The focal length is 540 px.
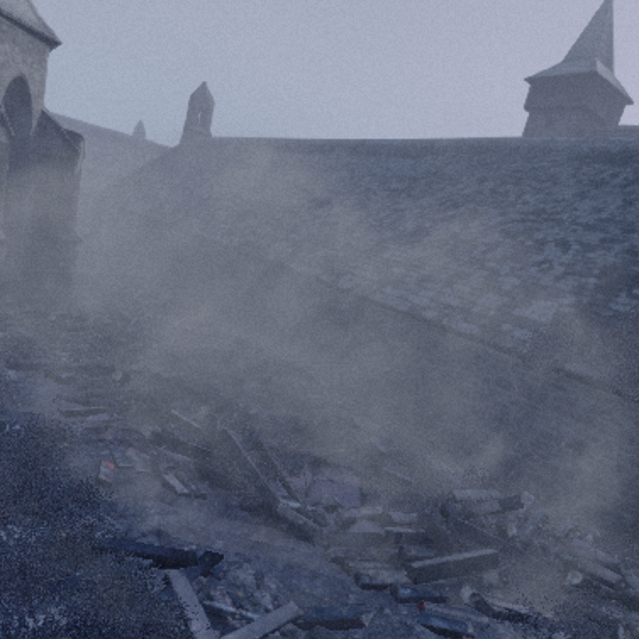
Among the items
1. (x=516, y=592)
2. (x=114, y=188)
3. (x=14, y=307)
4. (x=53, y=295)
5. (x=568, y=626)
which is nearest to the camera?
(x=568, y=626)

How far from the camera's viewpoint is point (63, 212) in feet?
55.7

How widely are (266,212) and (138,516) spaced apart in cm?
1933

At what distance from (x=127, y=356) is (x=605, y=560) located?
1086cm

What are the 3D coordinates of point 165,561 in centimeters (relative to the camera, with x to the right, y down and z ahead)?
(-186, 293, 623)

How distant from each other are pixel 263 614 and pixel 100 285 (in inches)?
771

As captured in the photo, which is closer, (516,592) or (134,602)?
(134,602)

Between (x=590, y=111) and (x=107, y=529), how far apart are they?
32.9 meters

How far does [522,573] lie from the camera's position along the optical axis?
784 cm

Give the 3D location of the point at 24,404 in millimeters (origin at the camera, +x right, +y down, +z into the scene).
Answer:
(-5563, 1641, 10121)

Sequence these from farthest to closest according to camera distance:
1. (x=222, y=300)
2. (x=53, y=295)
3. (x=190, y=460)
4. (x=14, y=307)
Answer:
(x=222, y=300) > (x=53, y=295) > (x=14, y=307) > (x=190, y=460)

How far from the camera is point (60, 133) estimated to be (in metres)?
16.6

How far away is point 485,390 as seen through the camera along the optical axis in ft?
40.8

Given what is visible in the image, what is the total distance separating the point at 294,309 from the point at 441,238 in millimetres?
5652

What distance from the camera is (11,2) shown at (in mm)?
14831

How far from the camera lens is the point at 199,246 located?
2663cm

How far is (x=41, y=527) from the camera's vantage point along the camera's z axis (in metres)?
6.52

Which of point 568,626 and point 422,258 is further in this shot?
point 422,258

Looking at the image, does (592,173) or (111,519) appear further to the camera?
(592,173)

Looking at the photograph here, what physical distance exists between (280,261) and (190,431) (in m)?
11.3

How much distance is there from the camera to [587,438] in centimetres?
1040

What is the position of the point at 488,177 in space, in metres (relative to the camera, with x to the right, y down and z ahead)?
(5.73, -4.70, 19.00)

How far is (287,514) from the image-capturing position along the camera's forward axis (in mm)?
7906
